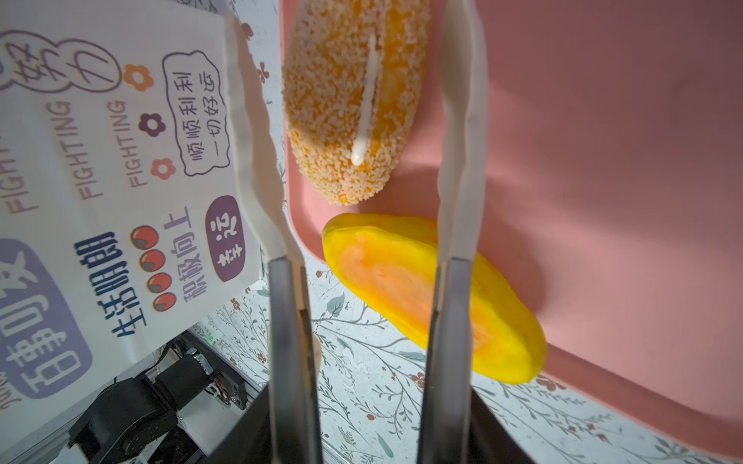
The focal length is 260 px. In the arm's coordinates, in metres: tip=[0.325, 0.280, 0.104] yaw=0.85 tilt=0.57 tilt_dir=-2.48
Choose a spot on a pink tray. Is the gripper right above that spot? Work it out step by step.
Pink tray: at (612, 224)
Where the gripper would land: (412, 305)
Error right in the picture ≈ 0.073 m
Error up in the picture ≈ 0.041 m
Picture right, in the arm's axes = (cos(yaw), sin(yaw)) = (cos(0.85), sin(0.85)) = (0.660, 0.751)
Picture up, in the arm's axes = (-sin(yaw), cos(yaw)) = (-0.751, 0.660)
Move = error right * picture right + error up * picture up = 0.073 * (0.660, 0.751) + 0.041 * (-0.751, 0.660) = (0.017, 0.082) m
Target = tip + move = (0.325, 0.280) + (0.017, 0.082) = (0.342, 0.362) m
Length of the move = sqrt(0.017^2 + 0.082^2) = 0.084 m
Lined up (within 0.02 m)? 0.084 >= 0.02, so no
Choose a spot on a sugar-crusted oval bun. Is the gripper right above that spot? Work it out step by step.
Sugar-crusted oval bun: at (354, 60)
Where the gripper would land: (412, 305)
Error right in the picture ≈ -0.024 m
Error up in the picture ≈ 0.100 m
Picture right, in the arm's axes = (cos(yaw), sin(yaw)) = (cos(0.85), sin(0.85)) = (0.660, 0.751)
Picture up, in the arm's axes = (-sin(yaw), cos(yaw)) = (-0.751, 0.660)
Move = error right * picture right + error up * picture up = -0.024 * (0.660, 0.751) + 0.100 * (-0.751, 0.660) = (-0.091, 0.048) m
Target = tip + move = (0.325, 0.280) + (-0.091, 0.048) = (0.234, 0.328) m
Length of the move = sqrt((-0.091)^2 + 0.048^2) = 0.103 m
Lined up (within 0.02 m)? 0.103 >= 0.02, so no
